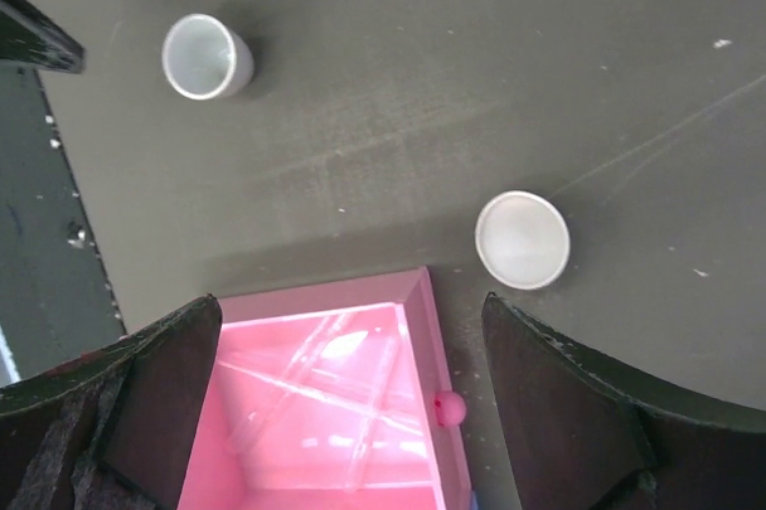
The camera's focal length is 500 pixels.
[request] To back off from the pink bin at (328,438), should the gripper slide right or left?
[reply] right
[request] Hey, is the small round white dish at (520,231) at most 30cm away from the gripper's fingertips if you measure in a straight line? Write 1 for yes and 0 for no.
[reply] 1
